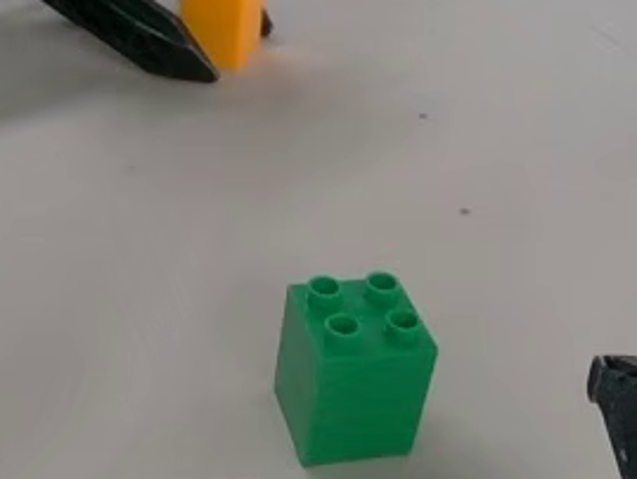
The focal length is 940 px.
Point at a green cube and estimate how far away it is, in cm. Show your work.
Pixel: (356, 342)
Opposite edges: (349, 280), (363, 457)
Span in pixels = sqrt((363 - 349)^2 + (457 - 280)^2) = 178 px
True span ≈ 4.7 cm
Distance from the camera = focal length * true span / span in pixels = 940 * 4.7 / 178 = 24.8 cm
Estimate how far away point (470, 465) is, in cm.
24.9
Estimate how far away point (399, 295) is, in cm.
24.5
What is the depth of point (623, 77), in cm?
46.1
